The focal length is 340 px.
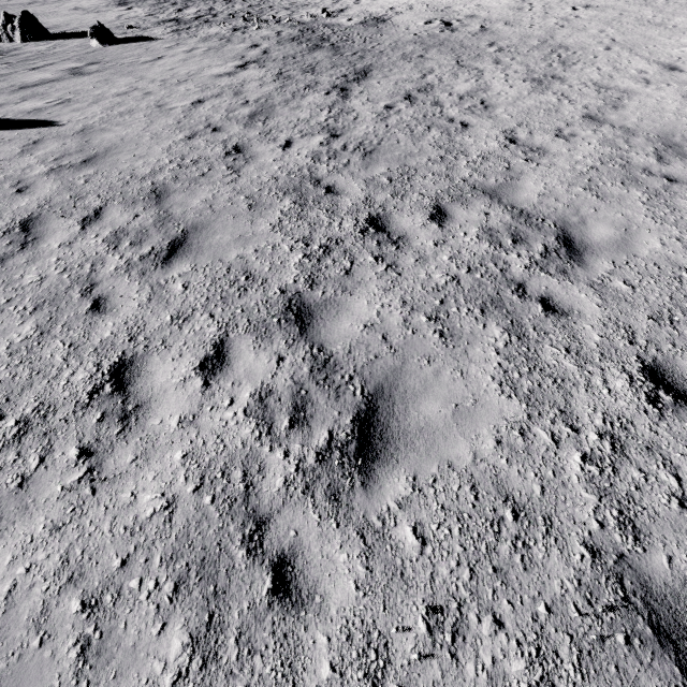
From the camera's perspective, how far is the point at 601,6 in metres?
13.9

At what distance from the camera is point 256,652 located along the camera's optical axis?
2.45m

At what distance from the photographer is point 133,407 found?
3615 millimetres

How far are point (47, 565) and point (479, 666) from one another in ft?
11.1

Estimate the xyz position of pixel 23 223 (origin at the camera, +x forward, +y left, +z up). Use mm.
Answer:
(5770, 5382, 2010)

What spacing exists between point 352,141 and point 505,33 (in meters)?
10.8

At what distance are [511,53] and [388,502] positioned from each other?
1470 centimetres

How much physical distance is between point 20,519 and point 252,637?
229 centimetres

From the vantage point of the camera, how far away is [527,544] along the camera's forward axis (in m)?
2.77

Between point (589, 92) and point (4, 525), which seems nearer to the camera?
point (4, 525)

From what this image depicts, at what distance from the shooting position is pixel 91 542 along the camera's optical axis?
286 cm

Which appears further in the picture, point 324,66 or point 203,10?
point 203,10

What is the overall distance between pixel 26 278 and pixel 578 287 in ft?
25.0

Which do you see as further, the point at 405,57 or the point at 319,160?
the point at 405,57

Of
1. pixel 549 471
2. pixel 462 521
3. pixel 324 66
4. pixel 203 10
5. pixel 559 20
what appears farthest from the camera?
pixel 203 10

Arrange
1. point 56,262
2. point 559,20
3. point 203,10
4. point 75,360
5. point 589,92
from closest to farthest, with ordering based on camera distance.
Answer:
point 75,360
point 56,262
point 589,92
point 559,20
point 203,10

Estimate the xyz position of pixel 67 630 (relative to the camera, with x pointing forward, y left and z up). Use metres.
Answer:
(2.54, 2.04, -2.12)

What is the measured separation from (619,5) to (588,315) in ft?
58.8

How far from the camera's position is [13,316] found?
4.50 meters

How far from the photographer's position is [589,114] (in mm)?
7727

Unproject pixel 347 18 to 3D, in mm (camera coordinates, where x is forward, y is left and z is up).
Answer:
(17891, -196, 16912)

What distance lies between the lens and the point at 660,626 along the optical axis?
244 centimetres

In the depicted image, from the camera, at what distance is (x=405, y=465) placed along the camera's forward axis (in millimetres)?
3164
